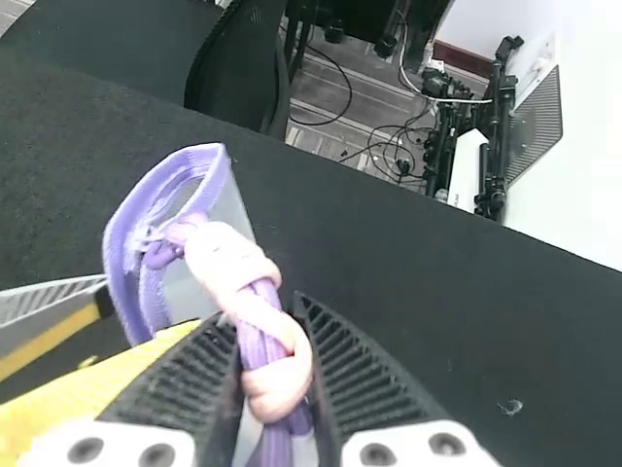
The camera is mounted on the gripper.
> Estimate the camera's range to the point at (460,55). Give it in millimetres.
About 1817 millimetres
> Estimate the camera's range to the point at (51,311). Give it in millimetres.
About 162 millimetres
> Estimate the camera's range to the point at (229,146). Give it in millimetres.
About 442 millimetres
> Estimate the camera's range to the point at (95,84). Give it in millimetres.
About 443 millimetres
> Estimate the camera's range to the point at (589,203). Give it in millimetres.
About 917 millimetres
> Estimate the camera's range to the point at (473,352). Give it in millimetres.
About 390 millimetres
